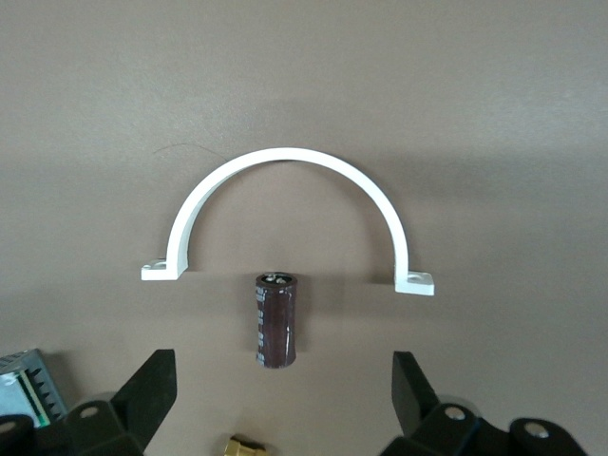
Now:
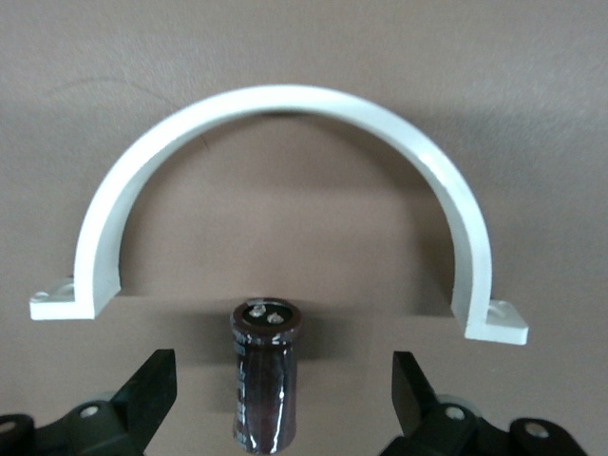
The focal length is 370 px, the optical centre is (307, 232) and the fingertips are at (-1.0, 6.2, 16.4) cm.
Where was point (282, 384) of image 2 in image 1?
[286, 321]
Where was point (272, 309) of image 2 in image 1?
[279, 276]
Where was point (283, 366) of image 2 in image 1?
[286, 309]
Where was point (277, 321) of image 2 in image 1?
[282, 282]
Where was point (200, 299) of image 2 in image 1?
[236, 272]
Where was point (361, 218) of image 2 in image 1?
[333, 222]
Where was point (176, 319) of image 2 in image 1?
[220, 285]
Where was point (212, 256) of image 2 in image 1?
[243, 245]
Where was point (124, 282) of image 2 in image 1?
[190, 262]
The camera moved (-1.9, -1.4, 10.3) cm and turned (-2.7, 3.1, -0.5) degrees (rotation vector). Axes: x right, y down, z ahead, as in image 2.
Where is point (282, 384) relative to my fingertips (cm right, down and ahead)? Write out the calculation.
In image 1: (286, 321)
Lens distortion: small
Without the rotation = (286, 321) rotated by (2.7, -3.1, 0.5) degrees = (265, 303)
Parallax in y = 303 − 384 = -81 px
Pixels from centre = 303 − 232 = 71 px
Depth = (focal length × move down − pixels from centre × move ahead) / parallax = (370 × (-1.4) − 71 × 10.3) / (-81) = (-518 − 731.3) / (-81) = -1249.3 / (-81) = 15.4 cm
Right of the camera = (x − centre x) × depth / focal length = (282 − 307) × 15.4 / 370 = -1.0 cm
Down from the camera = (y − centre y) × depth / focal length = (384 − 232) × 15.4 / 370 = 6.3 cm
Offset = (right, down, depth) − fingertips = (-1.0, 6.3, 15.4) − (-1.0, 6.2, 16.4) = (0.0, 0.1, -1.0) cm
Is that point where the fingertips would close? yes
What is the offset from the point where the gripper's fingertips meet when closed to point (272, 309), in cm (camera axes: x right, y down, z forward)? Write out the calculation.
In image 1: (279, 276)
Lens distortion: small
Without the rotation = (279, 276) rotated by (2.7, -3.1, 0.5) degrees = (259, 258)
Parallax in y = 258 − 309 = -51 px
Pixels from centre = 258 − 232 = 26 px
Depth = (focal length × move down − pixels from centre × move ahead) / parallax = (370 × (-1.4) − 26 × 10.3) / (-51) = (-518 − 267.8) / (-51) = -785.8 / (-51) = 15.4 cm
Right of the camera = (x − centre x) × depth / focal length = (272 − 307) × 15.4 / 370 = -1.5 cm
Down from the camera = (y − centre y) × depth / focal length = (309 − 232) × 15.4 / 370 = 3.2 cm
Offset = (right, down, depth) − fingertips = (-1.5, 3.2, 15.4) − (-1.0, 6.2, 16.4) = (-0.5, -3.0, -1.0) cm
Is that point where the fingertips would close? no
